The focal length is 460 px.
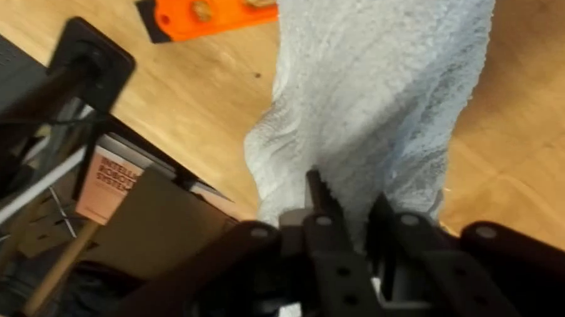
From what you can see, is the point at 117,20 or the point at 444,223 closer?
the point at 117,20

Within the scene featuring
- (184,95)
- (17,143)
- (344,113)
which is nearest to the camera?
(344,113)

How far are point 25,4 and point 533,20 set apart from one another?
1.457 feet

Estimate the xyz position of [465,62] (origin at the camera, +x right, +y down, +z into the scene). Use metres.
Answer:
(0.060, -0.032, 0.153)

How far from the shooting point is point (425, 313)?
0.317 feet

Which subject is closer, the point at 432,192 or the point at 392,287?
the point at 392,287

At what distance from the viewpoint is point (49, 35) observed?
443 millimetres

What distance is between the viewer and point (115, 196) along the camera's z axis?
1060 millimetres

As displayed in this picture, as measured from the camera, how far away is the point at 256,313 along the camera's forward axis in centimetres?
12.3

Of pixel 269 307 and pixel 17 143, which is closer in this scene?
pixel 269 307

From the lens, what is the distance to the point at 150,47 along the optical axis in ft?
1.399

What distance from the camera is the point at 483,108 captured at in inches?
15.53

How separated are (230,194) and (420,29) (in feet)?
1.282

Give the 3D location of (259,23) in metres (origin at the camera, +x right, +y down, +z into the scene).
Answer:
(-0.019, -0.113, 0.377)

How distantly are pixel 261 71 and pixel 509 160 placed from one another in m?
0.234

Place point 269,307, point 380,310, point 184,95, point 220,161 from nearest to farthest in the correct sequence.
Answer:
1. point 380,310
2. point 269,307
3. point 184,95
4. point 220,161

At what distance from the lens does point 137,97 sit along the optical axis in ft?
1.518

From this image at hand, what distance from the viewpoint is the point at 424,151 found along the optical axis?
164 millimetres

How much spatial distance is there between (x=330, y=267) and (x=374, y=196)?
0.053 meters

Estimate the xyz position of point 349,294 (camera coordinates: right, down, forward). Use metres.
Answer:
(0.013, 0.027, 0.092)

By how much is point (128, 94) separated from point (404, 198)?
37.0cm

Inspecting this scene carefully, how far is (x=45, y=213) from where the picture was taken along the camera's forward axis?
5.413 feet

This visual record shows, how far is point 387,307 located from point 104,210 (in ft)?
3.611
